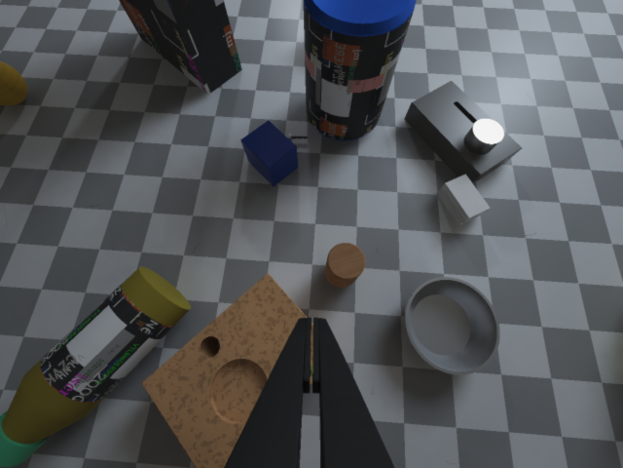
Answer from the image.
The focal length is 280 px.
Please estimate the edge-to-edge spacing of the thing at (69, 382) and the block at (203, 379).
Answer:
approximately 1.6 centimeters
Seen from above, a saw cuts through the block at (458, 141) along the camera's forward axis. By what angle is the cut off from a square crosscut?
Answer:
approximately 57°
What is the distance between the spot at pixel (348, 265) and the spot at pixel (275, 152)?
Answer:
approximately 11.0 centimeters
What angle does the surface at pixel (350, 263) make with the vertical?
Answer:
approximately 90°
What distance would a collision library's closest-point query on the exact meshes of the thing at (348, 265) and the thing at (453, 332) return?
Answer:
approximately 3.9 centimeters
